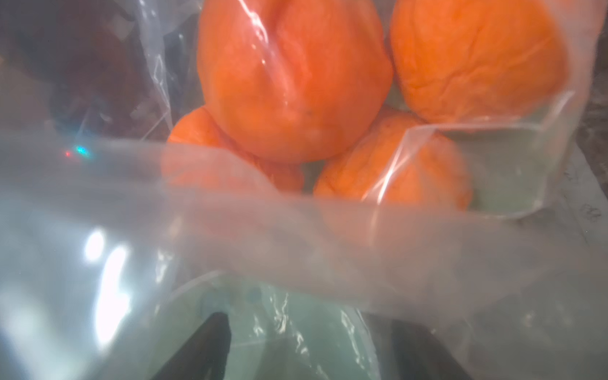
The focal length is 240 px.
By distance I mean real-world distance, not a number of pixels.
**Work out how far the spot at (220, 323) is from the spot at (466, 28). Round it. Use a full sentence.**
The spot at (466, 28) lies at a distance from the spot at (220, 323) of about 12 cm.

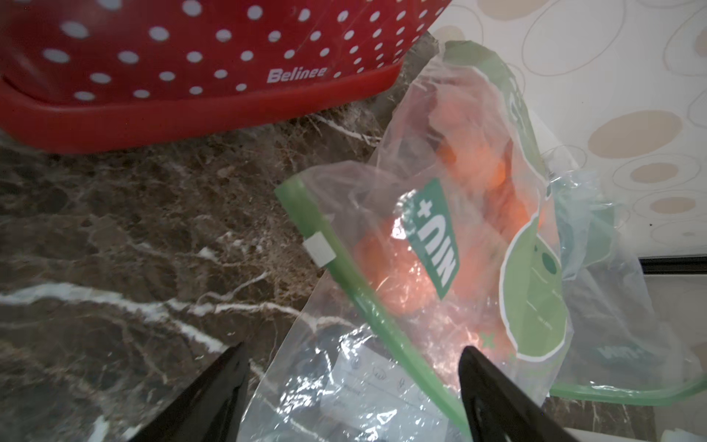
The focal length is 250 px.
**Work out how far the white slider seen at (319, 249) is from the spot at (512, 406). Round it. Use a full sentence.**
The spot at (512, 406) lies at a distance from the white slider seen at (319, 249) of about 8 cm.

